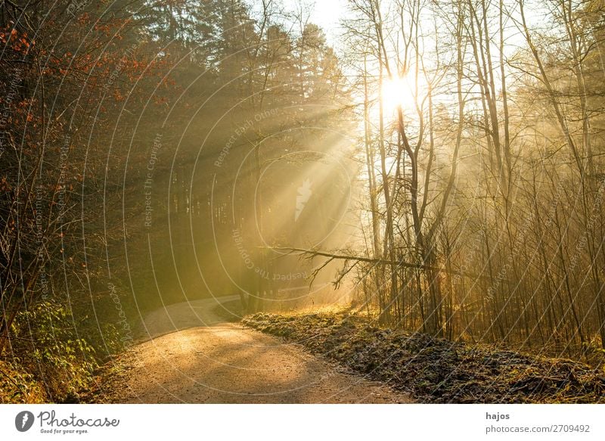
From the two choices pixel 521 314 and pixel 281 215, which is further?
pixel 281 215

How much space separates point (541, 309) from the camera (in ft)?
21.8

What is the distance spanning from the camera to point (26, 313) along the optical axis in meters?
6.20

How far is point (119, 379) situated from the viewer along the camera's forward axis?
23.3 ft

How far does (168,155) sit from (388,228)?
1364 centimetres

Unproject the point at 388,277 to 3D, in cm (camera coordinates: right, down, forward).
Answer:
(181, 121, 941)

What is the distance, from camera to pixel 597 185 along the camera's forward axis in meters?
7.14

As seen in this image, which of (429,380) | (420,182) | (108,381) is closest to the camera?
(429,380)

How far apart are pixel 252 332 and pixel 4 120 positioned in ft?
25.0

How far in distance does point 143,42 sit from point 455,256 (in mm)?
9294

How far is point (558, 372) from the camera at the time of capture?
5211mm

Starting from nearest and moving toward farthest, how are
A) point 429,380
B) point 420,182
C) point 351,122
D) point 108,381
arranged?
point 429,380, point 108,381, point 420,182, point 351,122

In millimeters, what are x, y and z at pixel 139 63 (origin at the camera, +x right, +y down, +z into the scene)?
(-3315, -3185, 9086)

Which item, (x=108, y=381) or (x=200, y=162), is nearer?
(x=108, y=381)

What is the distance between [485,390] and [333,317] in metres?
5.69

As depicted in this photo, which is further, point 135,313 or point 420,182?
point 135,313

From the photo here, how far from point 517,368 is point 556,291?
1.60 m

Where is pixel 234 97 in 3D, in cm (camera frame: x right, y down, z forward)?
(-281, -509, 1856)

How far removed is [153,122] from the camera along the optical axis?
16688mm

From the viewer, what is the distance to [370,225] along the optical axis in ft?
39.8

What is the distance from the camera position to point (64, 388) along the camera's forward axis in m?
6.42

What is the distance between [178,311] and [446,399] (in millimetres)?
16972

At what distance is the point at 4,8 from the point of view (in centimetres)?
631
